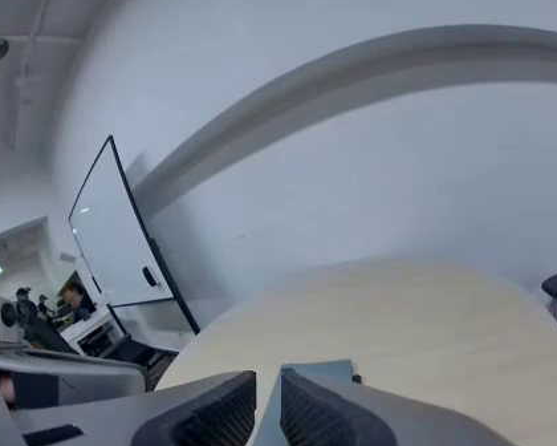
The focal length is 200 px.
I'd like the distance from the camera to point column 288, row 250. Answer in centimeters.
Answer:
98.9 centimeters
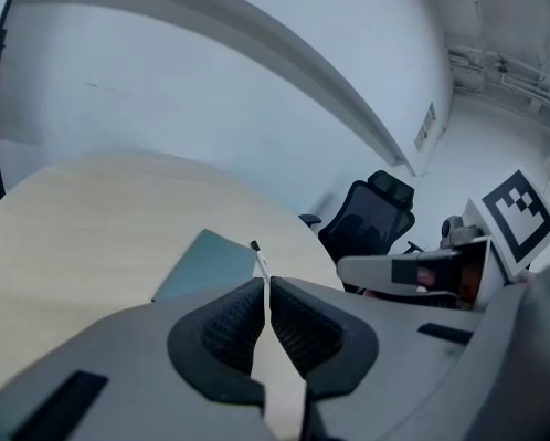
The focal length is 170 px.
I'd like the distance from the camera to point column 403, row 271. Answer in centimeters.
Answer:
11.3 centimeters
